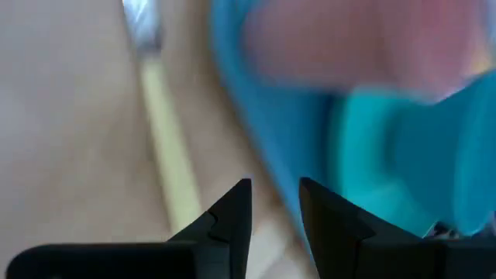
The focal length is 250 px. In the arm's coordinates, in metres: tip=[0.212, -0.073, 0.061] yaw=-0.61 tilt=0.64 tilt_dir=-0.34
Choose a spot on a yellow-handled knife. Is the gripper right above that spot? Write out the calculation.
Yellow-handled knife: at (167, 147)
Where the gripper would land: (201, 154)
Offset right in the picture ≈ -0.022 m
Offset up in the picture ≈ 0.007 m
Picture right, in the arm's axes = (cos(yaw), sin(yaw)) = (cos(-0.61), sin(-0.61)) = (0.820, -0.573)
Picture up, in the arm's axes = (-sin(yaw), cos(yaw)) = (0.573, 0.820)
Move = offset right × picture right + offset up × picture up = -0.022 × (0.820, -0.573) + 0.007 × (0.573, 0.820) = (-0.014, 0.018) m
New position = tip + move = (0.212, -0.073) + (-0.014, 0.018) = (0.198, -0.055) m
Length of the move = √((-0.014)² + 0.018²) = 0.023 m
Lined up (within 0.02 m)? 0.023 ≥ 0.02, so no
